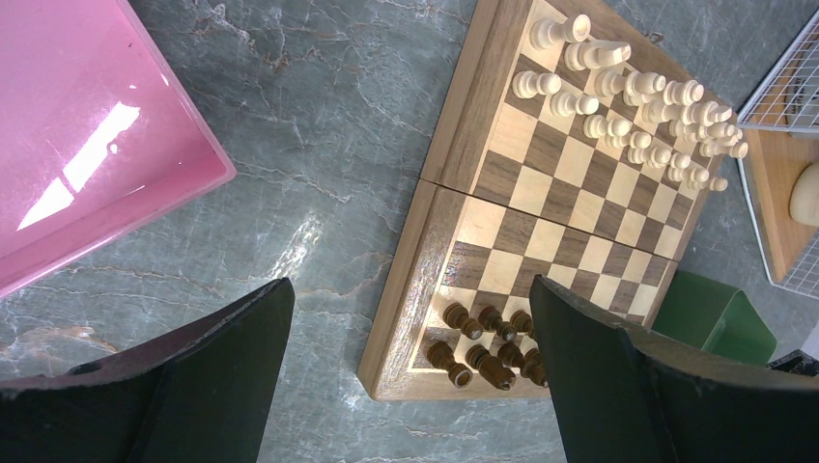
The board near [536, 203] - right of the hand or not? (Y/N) Y.
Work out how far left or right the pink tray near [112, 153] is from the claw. Left by 13.2 cm.
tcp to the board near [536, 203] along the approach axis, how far Approx. 11.5 cm.
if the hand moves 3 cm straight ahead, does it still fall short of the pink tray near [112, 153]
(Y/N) Y.
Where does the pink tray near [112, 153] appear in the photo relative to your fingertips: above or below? Above.
